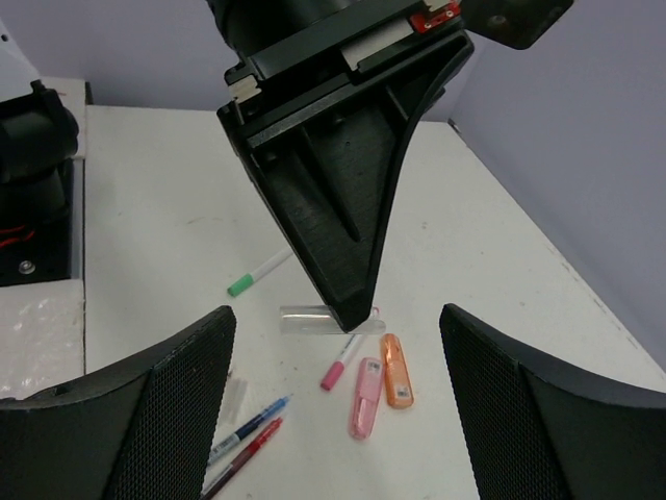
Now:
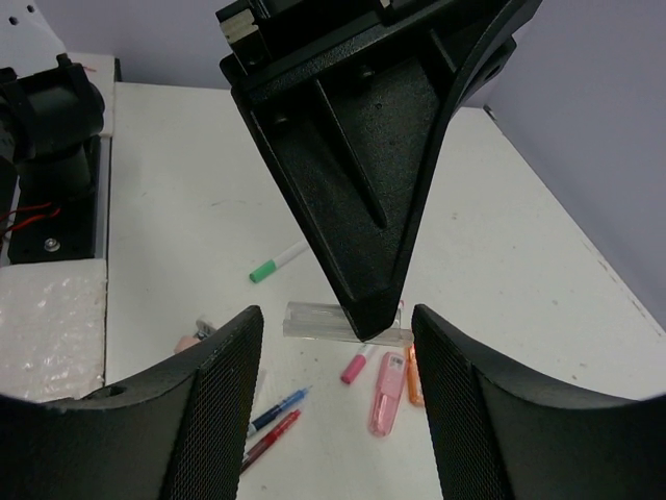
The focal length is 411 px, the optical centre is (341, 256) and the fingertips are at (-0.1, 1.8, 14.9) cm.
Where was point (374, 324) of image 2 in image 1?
[355, 319]
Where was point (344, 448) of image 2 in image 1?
[327, 452]
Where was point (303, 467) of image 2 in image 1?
[287, 473]
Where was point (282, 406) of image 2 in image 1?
[264, 415]
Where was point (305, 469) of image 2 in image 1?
[289, 475]
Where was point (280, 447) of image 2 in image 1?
[264, 455]
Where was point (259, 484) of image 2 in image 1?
[244, 493]
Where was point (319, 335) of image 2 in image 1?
[310, 332]
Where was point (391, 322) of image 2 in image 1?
[368, 316]
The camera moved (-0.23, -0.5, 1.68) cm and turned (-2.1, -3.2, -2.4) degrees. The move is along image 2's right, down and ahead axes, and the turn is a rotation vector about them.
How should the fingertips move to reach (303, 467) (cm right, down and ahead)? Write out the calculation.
Match in image 1: (287, 473)
Lens distortion: small
Without the rotation = (287, 473) rotated by (2.1, 3.2, 2.4) degrees = (302, 451)
Disparity in y = 451 - 467 = -16 px
Pixels from centre = 451 - 256 = 195 px
Depth = (focal length * move down - pixels from centre * move ahead) / disparity = (411 * (-0.5) - 195 * 1.68) / (-16) = (-205.5 - 327.6) / (-16) = -533.1 / (-16) = 33.3 cm
Right of the camera ≈ -3.1 cm
Down from the camera ≈ 17.2 cm
From the fingertips = (right, down, depth) - fingertips = (-3.1, 17.2, 33.3) - (-0.1, 1.8, 14.9) = (-3.0, 15.4, 18.4) cm
Between the fingers? no
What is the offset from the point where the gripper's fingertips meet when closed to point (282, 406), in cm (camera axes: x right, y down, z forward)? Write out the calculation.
Match in image 1: (264, 415)
Lens distortion: small
Without the rotation = (264, 415) rotated by (2.1, 3.2, 2.4) degrees = (282, 394)
Disparity in y = 394 - 406 = -12 px
Pixels from centre = 394 - 256 = 138 px
Depth = (focal length * move down - pixels from centre * move ahead) / disparity = (411 * (-0.5) - 138 * 1.68) / (-12) = (-205.5 - 231.84) / (-12) = -437.34 / (-12) = 36.4 cm
Right of the camera = (x - centre x) * depth / focal length = (282 - 341) * 36.4 / 411 = -5.2 cm
Down from the camera = (y - centre y) * depth / focal length = (406 - 256) * 36.4 / 411 = 13.3 cm
From the fingertips = (right, down, depth) - fingertips = (-5.2, 13.3, 36.4) - (-0.1, 1.8, 14.9) = (-5.1, 11.5, 21.5) cm
Between the fingers? no
